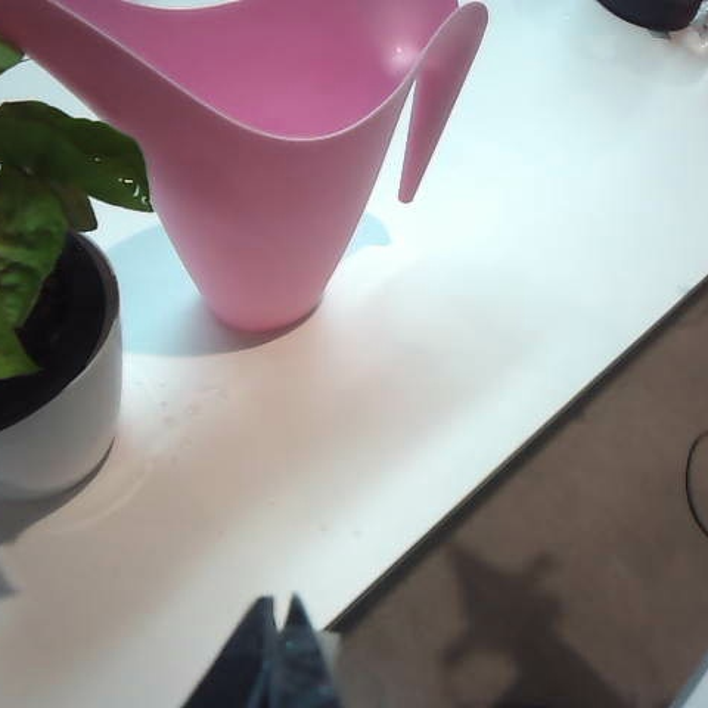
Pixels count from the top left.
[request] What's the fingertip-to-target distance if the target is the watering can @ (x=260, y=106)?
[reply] Looks like 0.373 m.
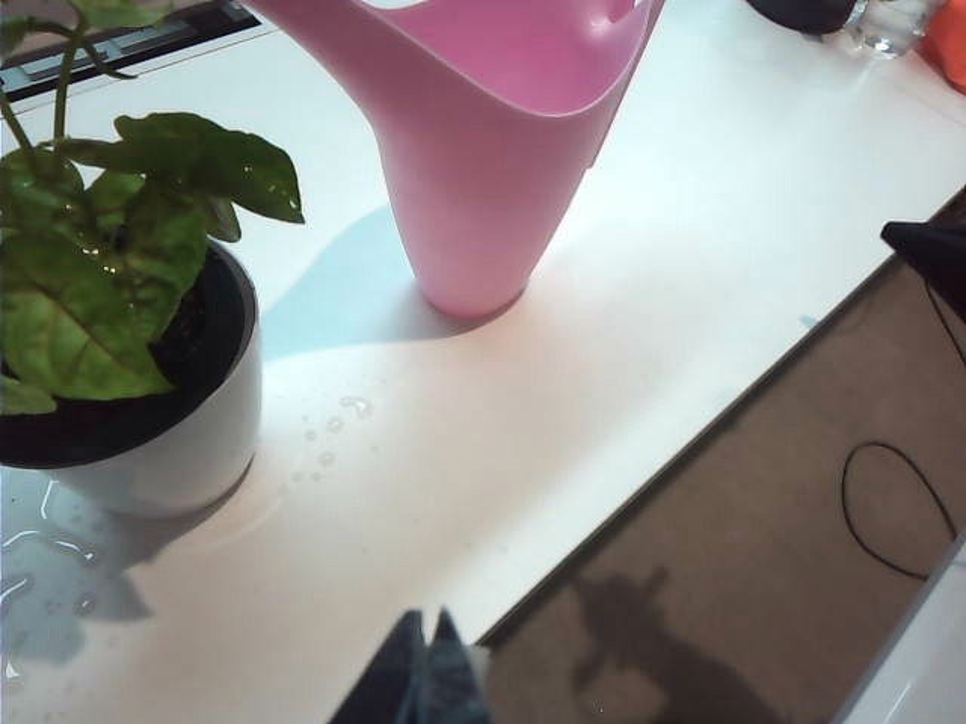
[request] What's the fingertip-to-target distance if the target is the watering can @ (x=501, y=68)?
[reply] Looks like 0.389 m.
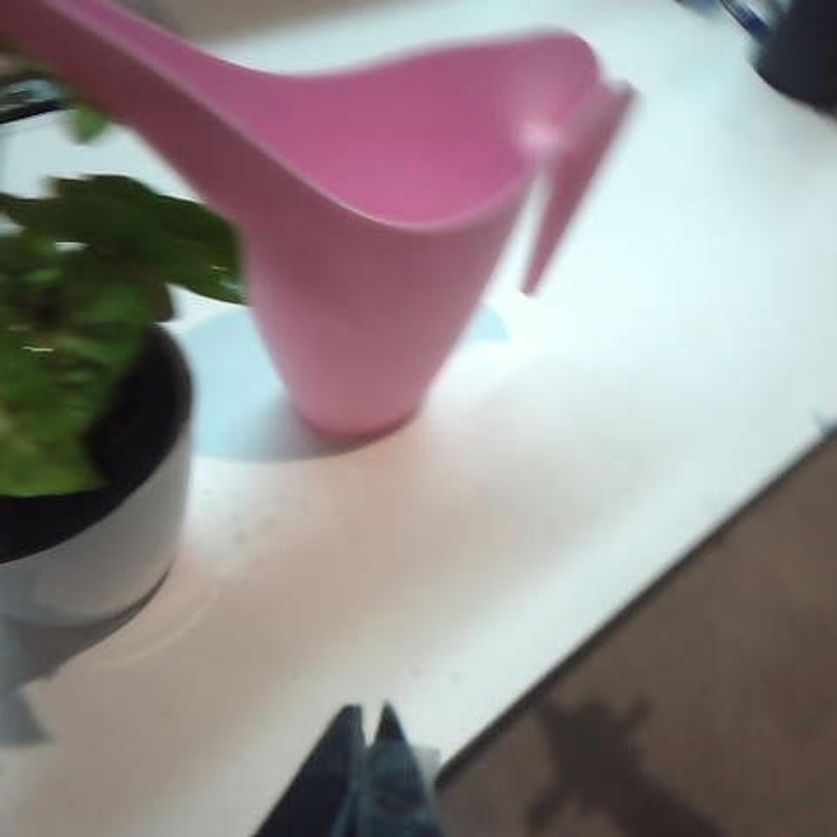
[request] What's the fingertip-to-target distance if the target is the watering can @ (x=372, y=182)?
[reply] Looks like 0.351 m.
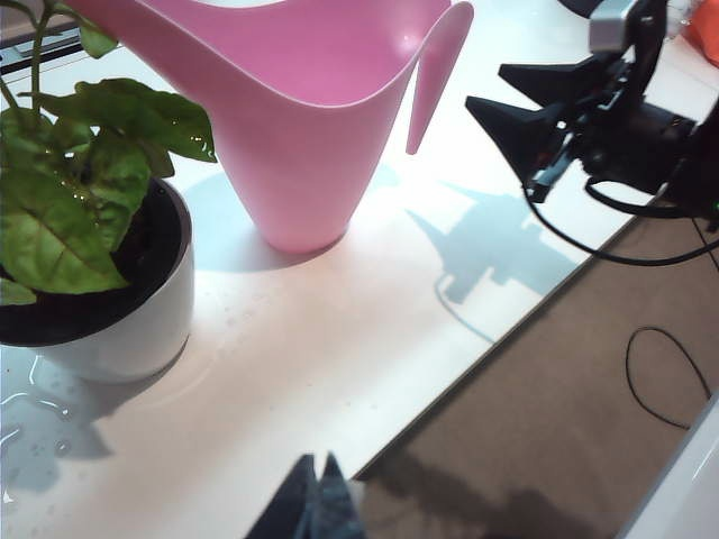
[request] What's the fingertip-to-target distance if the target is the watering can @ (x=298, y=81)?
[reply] Looks like 0.371 m.
